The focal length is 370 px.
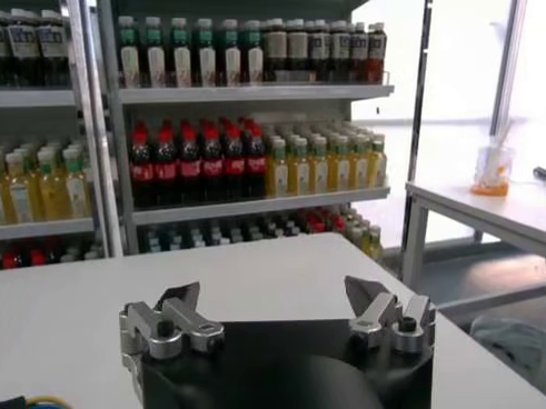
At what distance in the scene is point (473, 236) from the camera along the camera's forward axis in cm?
244.3

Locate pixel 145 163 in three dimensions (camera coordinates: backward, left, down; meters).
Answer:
(-1.081, 0.379, -0.119)

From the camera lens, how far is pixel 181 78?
108.3 centimetres

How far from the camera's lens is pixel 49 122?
127.5cm

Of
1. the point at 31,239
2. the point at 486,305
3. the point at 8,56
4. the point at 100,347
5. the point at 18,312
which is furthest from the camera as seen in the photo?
the point at 486,305

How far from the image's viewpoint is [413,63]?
5.916 ft

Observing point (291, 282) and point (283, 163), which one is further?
point (283, 163)

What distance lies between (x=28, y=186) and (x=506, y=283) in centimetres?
233.8

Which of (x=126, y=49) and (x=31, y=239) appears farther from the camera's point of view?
(x=31, y=239)

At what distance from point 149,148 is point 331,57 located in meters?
0.650

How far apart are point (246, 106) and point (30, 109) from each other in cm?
76.2

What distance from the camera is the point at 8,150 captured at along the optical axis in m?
1.060

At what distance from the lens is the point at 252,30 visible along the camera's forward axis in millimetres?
1116

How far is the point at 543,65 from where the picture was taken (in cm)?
217.6

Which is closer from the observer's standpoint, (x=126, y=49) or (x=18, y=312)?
(x=18, y=312)

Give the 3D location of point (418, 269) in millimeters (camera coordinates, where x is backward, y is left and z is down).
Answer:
(-1213, -476, 213)

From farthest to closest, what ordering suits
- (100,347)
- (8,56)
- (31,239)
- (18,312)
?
(31,239)
(8,56)
(18,312)
(100,347)

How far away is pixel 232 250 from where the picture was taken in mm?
680

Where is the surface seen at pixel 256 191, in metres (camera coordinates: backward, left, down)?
(-1.212, 0.056, -0.041)

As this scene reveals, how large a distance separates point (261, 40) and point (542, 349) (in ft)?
4.104

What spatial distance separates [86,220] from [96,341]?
0.705m

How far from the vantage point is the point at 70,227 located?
1040mm

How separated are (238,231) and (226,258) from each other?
0.683 m
